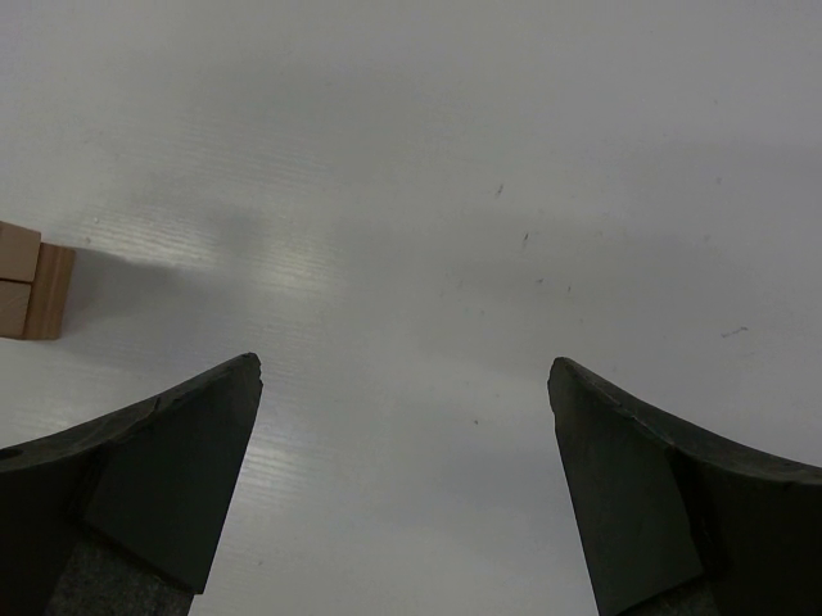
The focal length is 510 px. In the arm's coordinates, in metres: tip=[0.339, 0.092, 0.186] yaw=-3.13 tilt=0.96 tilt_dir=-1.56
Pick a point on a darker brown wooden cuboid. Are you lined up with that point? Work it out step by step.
Darker brown wooden cuboid: pixel (35, 268)
Spot straight below the gripper: (416, 357)
Offset right in the picture ≈ -0.223 m
Offset up in the picture ≈ 0.051 m
Picture right, in the arm's axes = (cos(yaw), sin(yaw)) = (cos(-3.13), sin(-3.13)) = (-1.000, -0.012)
Picture up, in the arm's axes = (-sin(yaw), cos(yaw)) = (0.012, -1.000)
Move = offset right · picture right + offset up · picture up = -0.223 · (-1.000, -0.012) + 0.051 · (0.012, -1.000) = (0.224, -0.048) m
Goal = tip + move = (0.339, 0.092) + (0.224, -0.048) = (0.563, 0.044) m
Distance to move = √(0.224² + (-0.048)²) = 0.229 m
Lined up (within 0.02 m)? 0.229 ≥ 0.02, so no
